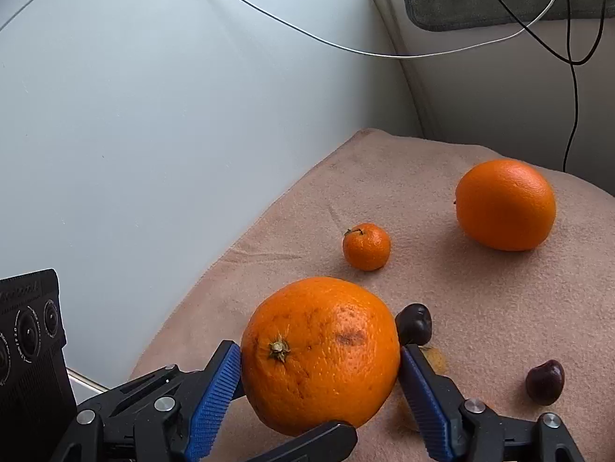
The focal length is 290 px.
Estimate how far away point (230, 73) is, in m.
0.227
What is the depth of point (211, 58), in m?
0.207
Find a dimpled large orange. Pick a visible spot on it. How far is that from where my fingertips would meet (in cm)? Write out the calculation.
Where the fingertips would meet: pixel (318, 353), depth ≈ 12.9 cm
Dimpled large orange: pixel (320, 350), depth ≈ 9.6 cm
Forward = object depth - fingertip depth = 9.6 - 12.9 = -3.3 cm
Right of the fingertips ≈ 0.0 cm
Down from the fingertips ≈ -1.0 cm
Distance = √(forward² + right² + down²) = √((-3.3)² + 0.0² + (-1.0)²) = 3.4 cm
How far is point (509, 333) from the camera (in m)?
0.144
